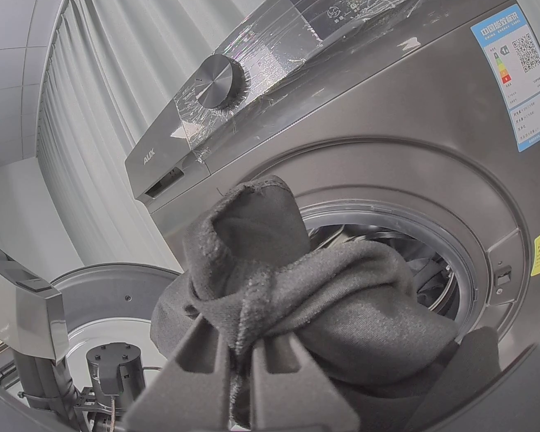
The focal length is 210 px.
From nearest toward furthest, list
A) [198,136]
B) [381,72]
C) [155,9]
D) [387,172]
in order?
1. [381,72]
2. [387,172]
3. [198,136]
4. [155,9]

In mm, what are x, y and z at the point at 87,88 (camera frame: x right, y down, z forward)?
(-1326, -904, 1031)

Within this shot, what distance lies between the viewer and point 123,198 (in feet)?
4.34

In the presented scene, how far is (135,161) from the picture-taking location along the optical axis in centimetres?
33.5

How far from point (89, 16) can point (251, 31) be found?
1.85 metres

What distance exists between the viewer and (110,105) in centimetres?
99.1

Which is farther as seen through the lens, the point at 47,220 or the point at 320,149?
the point at 47,220

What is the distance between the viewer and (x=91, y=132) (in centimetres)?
120.4

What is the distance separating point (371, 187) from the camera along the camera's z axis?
20.7 centimetres

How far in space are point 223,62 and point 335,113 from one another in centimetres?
12.2

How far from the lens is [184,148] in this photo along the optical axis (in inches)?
10.03

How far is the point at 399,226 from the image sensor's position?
0.20 metres

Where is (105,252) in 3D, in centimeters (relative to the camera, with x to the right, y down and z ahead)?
(-175.6, 46.3, 193.2)

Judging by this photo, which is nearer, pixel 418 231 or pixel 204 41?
pixel 418 231

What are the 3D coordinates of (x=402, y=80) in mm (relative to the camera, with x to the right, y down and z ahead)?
(112, -103, 140)

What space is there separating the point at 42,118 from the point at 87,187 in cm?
178.0

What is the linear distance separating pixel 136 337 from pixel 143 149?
1.047ft

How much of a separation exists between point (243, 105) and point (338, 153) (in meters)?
0.11

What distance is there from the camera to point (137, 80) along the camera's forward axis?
0.84 meters

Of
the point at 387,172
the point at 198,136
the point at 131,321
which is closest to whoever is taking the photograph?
the point at 387,172

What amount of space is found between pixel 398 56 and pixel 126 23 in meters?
1.41

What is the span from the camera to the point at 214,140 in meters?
0.23
